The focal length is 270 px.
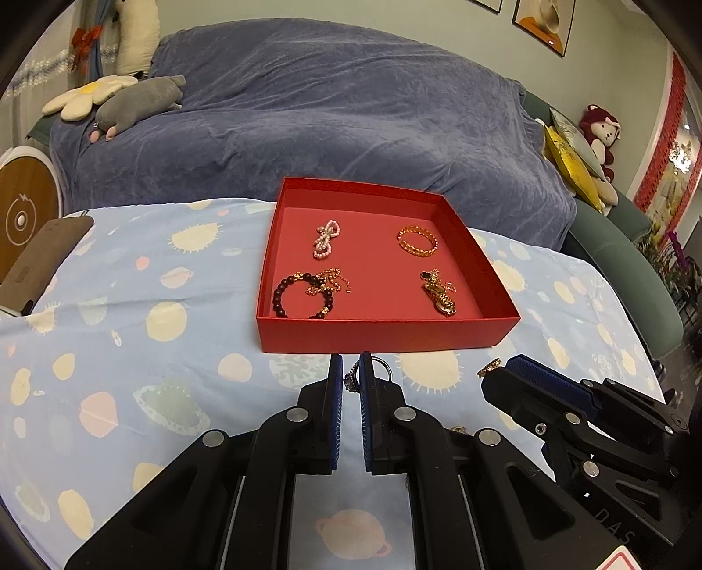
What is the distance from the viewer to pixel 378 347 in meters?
0.23

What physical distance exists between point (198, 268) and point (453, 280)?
0.987 feet

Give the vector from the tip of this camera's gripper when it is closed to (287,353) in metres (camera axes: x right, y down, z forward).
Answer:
(-0.054, 0.014, 0.090)

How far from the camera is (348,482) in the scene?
158 mm

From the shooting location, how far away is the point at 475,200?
817 millimetres

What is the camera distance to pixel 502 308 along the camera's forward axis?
25.5cm

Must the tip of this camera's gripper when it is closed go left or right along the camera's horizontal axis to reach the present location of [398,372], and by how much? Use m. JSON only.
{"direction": "right", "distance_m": 0.040}

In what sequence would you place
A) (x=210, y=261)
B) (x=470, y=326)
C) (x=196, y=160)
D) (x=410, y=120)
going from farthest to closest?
(x=410, y=120)
(x=196, y=160)
(x=210, y=261)
(x=470, y=326)

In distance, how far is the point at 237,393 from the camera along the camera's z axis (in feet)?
0.61

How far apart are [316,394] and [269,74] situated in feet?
4.05

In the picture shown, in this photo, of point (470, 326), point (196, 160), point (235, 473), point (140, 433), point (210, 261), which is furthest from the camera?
point (196, 160)

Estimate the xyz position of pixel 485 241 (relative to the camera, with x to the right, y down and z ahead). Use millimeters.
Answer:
(232, -93, 427)

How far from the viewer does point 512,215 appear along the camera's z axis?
858 mm

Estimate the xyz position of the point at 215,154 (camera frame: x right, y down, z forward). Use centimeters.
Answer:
(-40.2, -41.1, 64.9)

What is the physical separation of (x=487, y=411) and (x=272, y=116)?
0.99 meters

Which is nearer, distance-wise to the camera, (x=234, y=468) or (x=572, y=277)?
(x=234, y=468)

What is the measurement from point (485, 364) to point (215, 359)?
0.26 m

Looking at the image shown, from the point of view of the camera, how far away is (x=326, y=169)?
725 mm

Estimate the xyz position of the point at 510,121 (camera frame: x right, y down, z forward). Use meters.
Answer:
(0.821, -0.902, 1.027)

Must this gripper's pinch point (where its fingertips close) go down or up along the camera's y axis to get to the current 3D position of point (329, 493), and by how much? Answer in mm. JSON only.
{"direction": "down", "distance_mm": 102}

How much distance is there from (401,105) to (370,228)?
2.996ft

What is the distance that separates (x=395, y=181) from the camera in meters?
0.76

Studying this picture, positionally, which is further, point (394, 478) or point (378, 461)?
point (394, 478)

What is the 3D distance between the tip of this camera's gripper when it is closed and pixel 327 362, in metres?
0.10

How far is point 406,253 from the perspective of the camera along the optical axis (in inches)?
13.61

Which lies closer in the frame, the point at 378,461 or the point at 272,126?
the point at 378,461

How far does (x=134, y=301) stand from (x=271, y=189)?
0.61 meters
